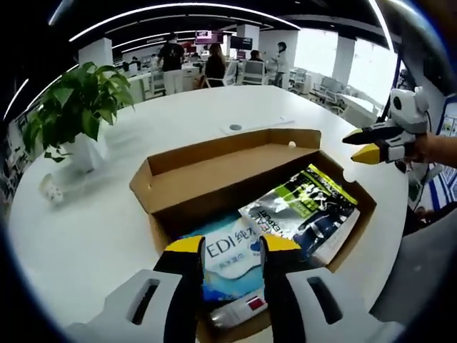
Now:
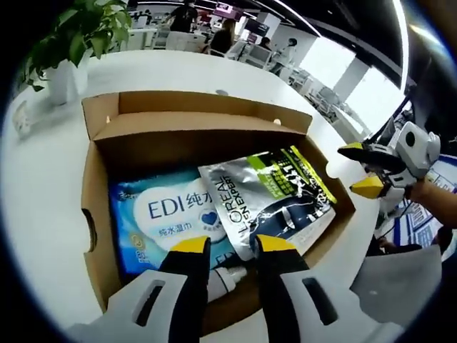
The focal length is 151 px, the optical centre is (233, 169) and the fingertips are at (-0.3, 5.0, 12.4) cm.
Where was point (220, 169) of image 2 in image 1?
[256, 206]
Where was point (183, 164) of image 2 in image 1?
[225, 209]
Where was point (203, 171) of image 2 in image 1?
[243, 211]
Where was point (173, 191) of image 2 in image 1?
[223, 233]
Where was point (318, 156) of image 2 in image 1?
[334, 166]
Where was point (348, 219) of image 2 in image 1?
[370, 215]
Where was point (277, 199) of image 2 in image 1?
[306, 217]
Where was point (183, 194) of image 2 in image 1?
[232, 233]
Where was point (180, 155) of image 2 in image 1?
[221, 202]
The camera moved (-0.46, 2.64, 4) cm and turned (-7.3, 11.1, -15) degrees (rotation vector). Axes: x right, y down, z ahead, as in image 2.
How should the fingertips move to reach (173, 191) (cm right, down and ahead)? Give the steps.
Match in image 1: (223, 233)
Lens distortion: too large to triangulate
Estimated depth ≈ 14.9 cm
Right of the camera ≈ -6.4 cm
Down from the camera ≈ 2.3 cm
Offset = (right, down, depth) - fingertips = (-6.4, 2.3, 14.9) - (-0.3, 5.0, 12.4) = (-6.1, -2.7, 2.5) cm
Is that point where the fingertips would close? no
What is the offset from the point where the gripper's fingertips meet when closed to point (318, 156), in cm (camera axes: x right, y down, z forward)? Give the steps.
Match in image 1: (334, 166)
Lens distortion: too large to triangulate
Estimated depth ≈ 21.3 cm
Right of the camera ≈ 13.6 cm
Down from the camera ≈ -2.1 cm
Offset = (right, down, depth) - fingertips = (13.6, -2.1, 21.3) - (-0.3, 5.0, 12.4) = (13.9, -7.1, 8.9) cm
Is that point where the fingertips would close? no
